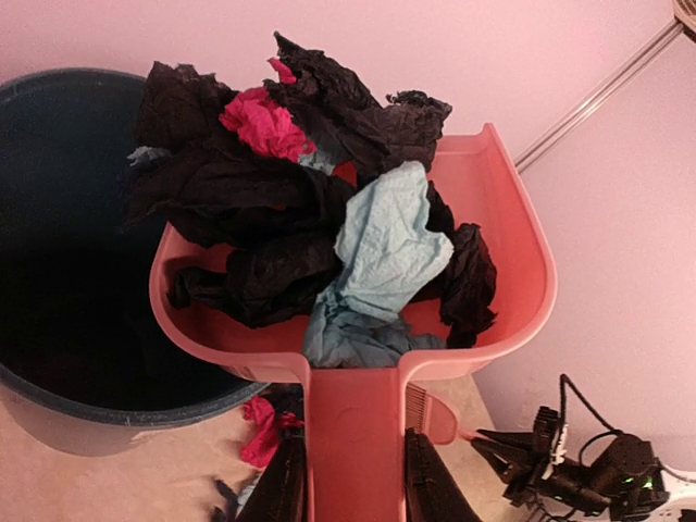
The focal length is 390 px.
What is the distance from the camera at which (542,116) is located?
0.749 m

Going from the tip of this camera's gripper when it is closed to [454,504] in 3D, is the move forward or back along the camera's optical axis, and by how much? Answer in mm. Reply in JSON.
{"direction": "back", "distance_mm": 33}

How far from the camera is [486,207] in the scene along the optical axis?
16.0 centimetres

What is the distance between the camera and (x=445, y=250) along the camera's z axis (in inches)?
4.55

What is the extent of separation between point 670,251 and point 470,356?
799 mm

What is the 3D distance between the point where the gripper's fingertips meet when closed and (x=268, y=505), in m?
0.036

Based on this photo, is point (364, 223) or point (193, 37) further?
point (193, 37)

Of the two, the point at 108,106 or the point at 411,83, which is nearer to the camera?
the point at 108,106

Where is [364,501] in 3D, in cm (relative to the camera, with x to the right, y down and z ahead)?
(0.4, 5.6, 7.8)

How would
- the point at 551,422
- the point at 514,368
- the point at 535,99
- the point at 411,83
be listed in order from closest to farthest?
1. the point at 551,422
2. the point at 411,83
3. the point at 535,99
4. the point at 514,368

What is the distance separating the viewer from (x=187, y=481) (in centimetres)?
34.0

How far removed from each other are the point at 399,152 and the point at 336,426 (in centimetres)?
9.3

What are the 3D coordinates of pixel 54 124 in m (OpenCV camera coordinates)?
(-0.210, -0.098, 0.206)

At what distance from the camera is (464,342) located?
0.441ft

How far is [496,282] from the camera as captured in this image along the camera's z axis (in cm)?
14.3

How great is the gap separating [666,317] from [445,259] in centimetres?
78.2

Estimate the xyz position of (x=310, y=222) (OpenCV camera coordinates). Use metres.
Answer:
(-0.013, -0.013, 0.126)

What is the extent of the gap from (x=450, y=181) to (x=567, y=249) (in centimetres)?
75.0

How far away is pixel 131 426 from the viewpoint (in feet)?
0.394

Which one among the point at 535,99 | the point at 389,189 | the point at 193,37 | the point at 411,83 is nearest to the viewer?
the point at 389,189

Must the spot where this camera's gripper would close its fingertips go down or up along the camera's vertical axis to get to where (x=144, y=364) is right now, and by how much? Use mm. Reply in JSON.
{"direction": "down", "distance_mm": 59}

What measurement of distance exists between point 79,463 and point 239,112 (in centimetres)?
36.8

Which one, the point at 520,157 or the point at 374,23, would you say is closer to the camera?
the point at 374,23

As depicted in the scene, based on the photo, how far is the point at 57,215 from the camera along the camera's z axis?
0.265 meters

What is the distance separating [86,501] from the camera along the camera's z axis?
25.5 cm

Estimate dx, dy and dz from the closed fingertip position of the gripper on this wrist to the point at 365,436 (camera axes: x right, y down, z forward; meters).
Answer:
(0.003, -0.009, -0.010)

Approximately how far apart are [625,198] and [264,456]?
0.834m
